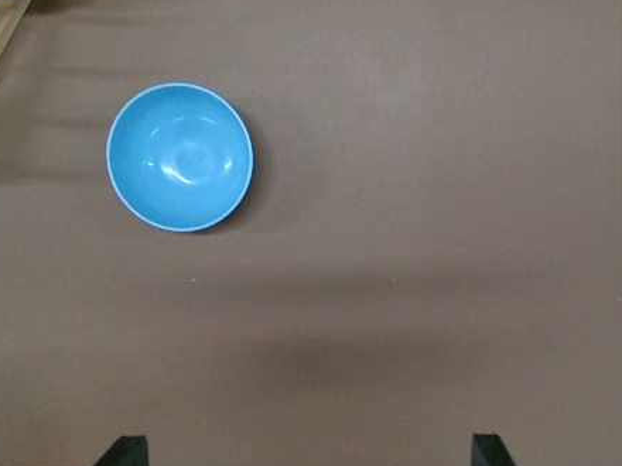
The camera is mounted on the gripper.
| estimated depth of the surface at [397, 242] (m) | 0.554 |
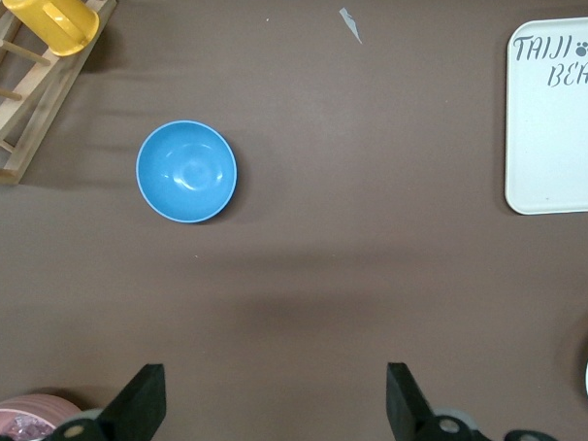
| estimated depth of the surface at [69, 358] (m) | 0.595 |
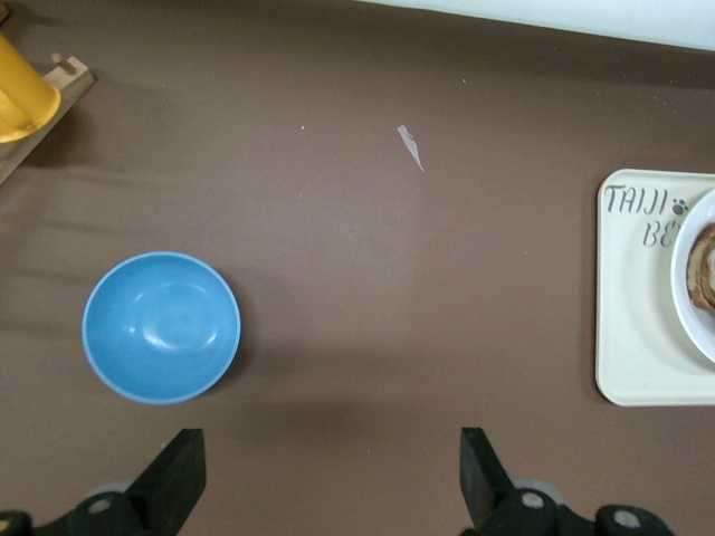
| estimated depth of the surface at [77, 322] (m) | 0.423 |
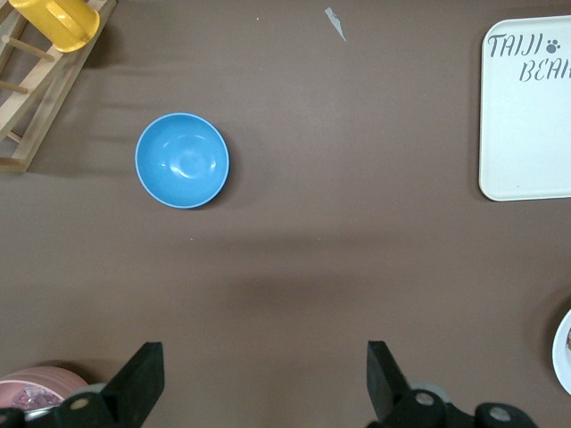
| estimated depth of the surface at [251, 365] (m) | 0.592 |
